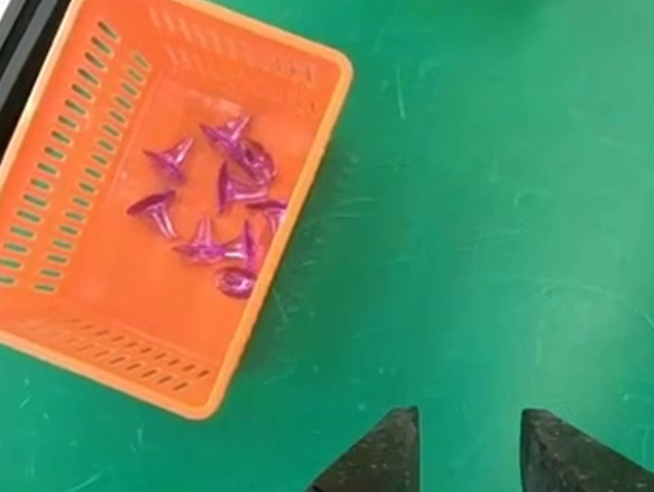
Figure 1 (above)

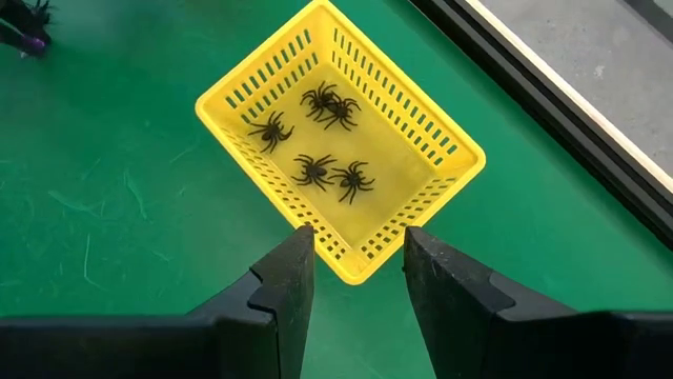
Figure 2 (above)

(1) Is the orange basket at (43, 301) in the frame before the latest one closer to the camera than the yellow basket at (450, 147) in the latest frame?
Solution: No.
